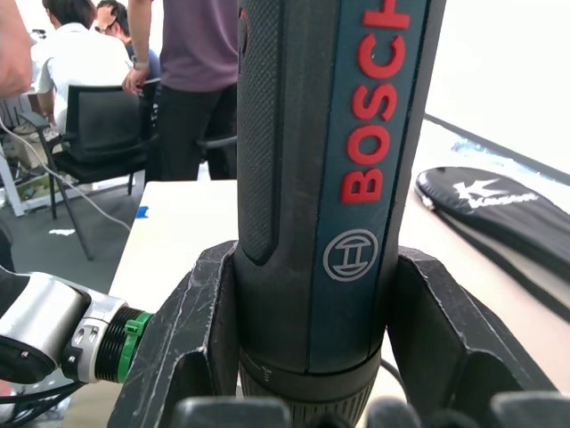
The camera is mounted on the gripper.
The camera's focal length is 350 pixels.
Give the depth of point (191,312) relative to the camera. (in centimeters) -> 6.2 centimetres
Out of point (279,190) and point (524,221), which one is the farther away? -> Point (524,221)
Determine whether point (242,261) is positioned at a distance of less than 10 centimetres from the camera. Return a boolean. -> True
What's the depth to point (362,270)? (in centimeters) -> 6.9 centimetres
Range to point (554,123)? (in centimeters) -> 79.5 centimetres
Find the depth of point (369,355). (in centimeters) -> 8.2 centimetres
